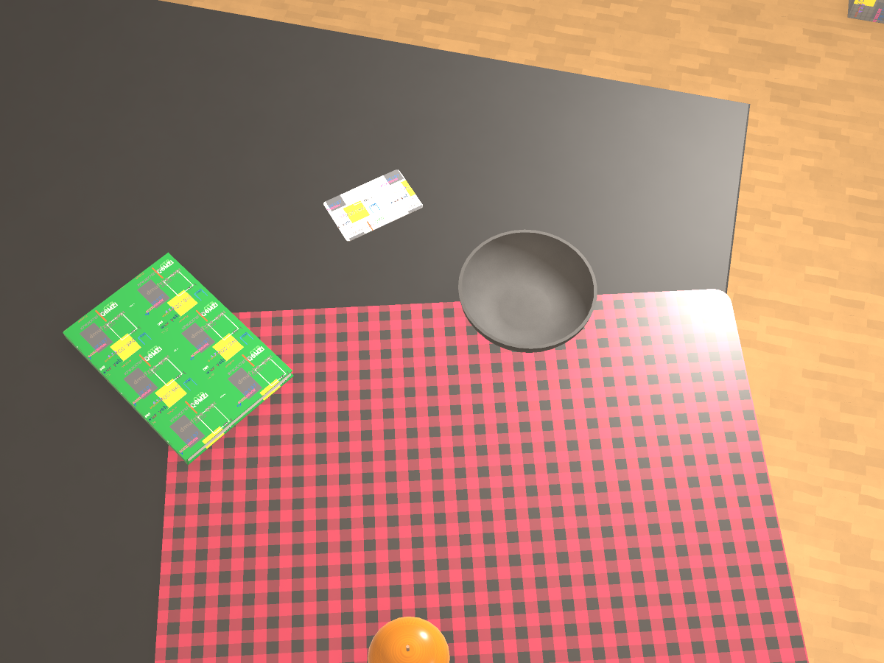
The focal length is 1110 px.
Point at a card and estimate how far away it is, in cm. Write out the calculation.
Location: (373, 205)
Opposite edges: (335, 222), (410, 187)
Size in the image = √((410 − 335)² + (222 − 187)²) = 83 px
Real size ≈ 8.5 cm
Distance = focal length × real size ÷ size in the image = 1110 × 8.5 ÷ 83 = 113.7 cm
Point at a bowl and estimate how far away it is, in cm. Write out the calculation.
Location: (527, 290)
Opposite edges: (458, 291), (597, 291)
Size in the image = 597 − 458 = 139 px
Real size ≈ 12.7 cm
Distance = focal length × real size ÷ size in the image = 1110 × 12.7 ÷ 139 = 101.4 cm
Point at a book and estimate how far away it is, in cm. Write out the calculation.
Location: (178, 356)
Opposite edges: (128, 401), (226, 308)
Size in the image = √((226 − 128)² + (401 − 308)²) = 135 px
Real size ≈ 12.4 cm
Distance = focal length × real size ÷ size in the image = 1110 × 12.4 ÷ 135 = 102.0 cm
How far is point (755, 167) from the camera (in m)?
2.174
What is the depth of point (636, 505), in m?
0.960
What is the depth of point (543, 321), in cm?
104.3
